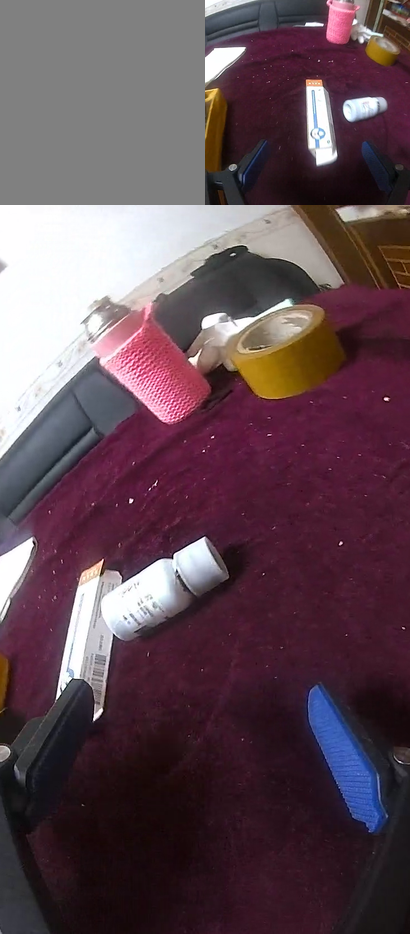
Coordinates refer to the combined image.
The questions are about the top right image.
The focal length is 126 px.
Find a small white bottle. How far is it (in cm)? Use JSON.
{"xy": [364, 109], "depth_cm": 17.9}
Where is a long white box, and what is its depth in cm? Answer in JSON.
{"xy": [319, 119], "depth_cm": 17.7}
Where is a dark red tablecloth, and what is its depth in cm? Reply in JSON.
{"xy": [280, 70], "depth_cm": 26.4}
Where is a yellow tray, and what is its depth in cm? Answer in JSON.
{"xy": [214, 115], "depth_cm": 14.8}
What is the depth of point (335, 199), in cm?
12.6
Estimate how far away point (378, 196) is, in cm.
12.7
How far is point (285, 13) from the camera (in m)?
0.970
